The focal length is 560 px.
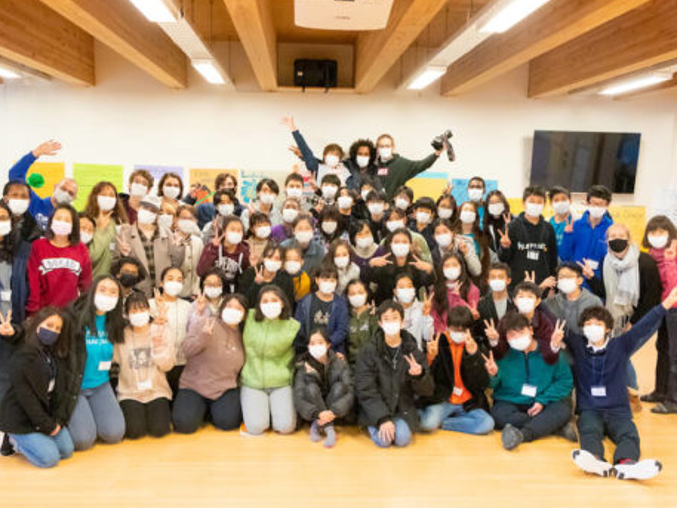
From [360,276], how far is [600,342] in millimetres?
1829

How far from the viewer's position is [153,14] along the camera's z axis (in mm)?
4136

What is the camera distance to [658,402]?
4.80 metres

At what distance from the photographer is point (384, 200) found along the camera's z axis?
5.15 meters

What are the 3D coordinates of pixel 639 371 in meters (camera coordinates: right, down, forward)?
(3.08, 1.20, 5.74)

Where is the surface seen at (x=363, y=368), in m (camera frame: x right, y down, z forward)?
(0.18, 0.81, 3.98)

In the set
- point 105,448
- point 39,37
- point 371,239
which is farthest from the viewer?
point 39,37

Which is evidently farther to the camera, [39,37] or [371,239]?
[39,37]

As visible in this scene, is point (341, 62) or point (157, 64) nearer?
point (157, 64)

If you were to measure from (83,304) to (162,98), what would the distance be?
468cm

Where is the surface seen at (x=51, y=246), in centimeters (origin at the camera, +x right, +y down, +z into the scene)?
(-199, -5, 391)

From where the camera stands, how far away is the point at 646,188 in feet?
26.8

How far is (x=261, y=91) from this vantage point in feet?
25.4

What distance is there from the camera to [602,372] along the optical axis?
12.9 feet

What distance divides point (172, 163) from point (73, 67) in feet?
5.49

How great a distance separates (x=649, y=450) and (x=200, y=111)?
6517 mm

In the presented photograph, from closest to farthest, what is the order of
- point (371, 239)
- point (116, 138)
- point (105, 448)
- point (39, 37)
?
point (105, 448) → point (371, 239) → point (39, 37) → point (116, 138)

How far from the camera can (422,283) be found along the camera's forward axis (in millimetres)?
4522

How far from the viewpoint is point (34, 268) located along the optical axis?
12.6 feet

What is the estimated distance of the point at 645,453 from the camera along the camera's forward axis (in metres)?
3.86

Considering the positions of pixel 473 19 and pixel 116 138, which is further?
pixel 116 138

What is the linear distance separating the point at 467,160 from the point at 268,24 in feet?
11.9

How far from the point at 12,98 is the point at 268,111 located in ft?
11.3
